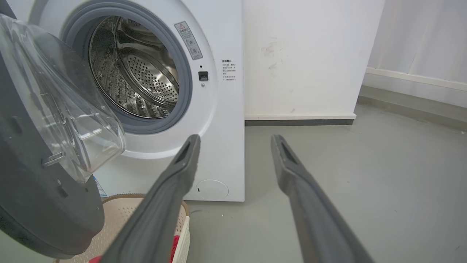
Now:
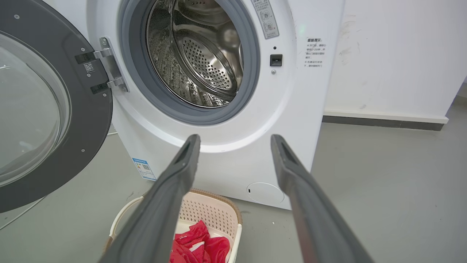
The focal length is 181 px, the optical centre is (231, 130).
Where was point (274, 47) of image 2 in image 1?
[200, 66]
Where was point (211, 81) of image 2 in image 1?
[159, 94]
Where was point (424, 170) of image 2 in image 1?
[340, 156]
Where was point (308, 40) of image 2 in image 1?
[222, 61]
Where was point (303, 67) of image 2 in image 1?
[222, 81]
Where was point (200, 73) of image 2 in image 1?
[147, 88]
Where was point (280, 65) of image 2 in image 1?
[207, 79]
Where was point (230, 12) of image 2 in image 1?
[162, 39]
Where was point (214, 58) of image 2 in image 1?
[160, 74]
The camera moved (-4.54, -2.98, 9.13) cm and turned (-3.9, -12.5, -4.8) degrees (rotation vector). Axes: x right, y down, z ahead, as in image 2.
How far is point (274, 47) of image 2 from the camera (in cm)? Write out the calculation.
Same point in image 1: (200, 66)
Lens distortion: small
With the camera's turn undone = (200, 66) rotated by (3.9, 12.5, 4.8) degrees = (246, 52)
Shift in x = 246 - 274 = -28 px
Pixels from centre = 246 - 231 = 15 px
Depth = (focal length * move right - pixels from centre * move ahead) / shift = (181 * (-4.54) - 15 * 9.13) / (-28) = (-821.74 - 136.95) / (-28) = -958.69 / (-28) = 34.2 cm
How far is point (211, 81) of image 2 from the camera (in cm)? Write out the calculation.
Same point in image 1: (159, 94)
Lens distortion: small
With the camera's turn undone = (159, 94) rotated by (3.9, 12.5, 4.8) degrees = (204, 79)
Shift in x = 204 - 211 = -7 px, too small to triangulate
Depth ~ 83.0 cm
